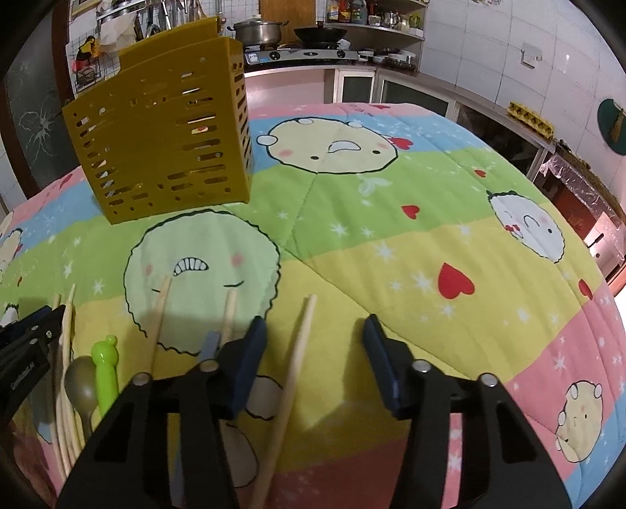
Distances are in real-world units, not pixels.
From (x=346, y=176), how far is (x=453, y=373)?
0.558ft

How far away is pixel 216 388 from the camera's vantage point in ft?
0.221

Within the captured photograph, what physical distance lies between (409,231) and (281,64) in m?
1.187

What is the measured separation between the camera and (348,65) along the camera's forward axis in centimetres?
102.1

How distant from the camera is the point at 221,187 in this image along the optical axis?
0.175 meters

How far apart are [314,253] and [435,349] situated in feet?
0.298

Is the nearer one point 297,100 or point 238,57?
point 238,57

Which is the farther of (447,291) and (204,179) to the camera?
(204,179)

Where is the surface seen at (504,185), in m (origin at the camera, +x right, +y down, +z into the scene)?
(0.214, -0.080, 0.199)

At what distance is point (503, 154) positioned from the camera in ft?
3.083

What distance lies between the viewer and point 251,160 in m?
0.206

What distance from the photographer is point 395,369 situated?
2.91 inches

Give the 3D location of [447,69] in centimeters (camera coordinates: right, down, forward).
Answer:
(98.0, -137.4, 115.8)

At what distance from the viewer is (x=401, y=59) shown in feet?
3.917

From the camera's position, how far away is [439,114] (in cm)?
98.7

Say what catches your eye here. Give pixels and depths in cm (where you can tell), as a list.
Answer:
- blue-handled utensil (209,345): 11.2 cm
- green spoon (104,372)
- stove (297,51): 88.6 cm

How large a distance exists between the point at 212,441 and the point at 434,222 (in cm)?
18.1

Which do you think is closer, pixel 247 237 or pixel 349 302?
pixel 349 302
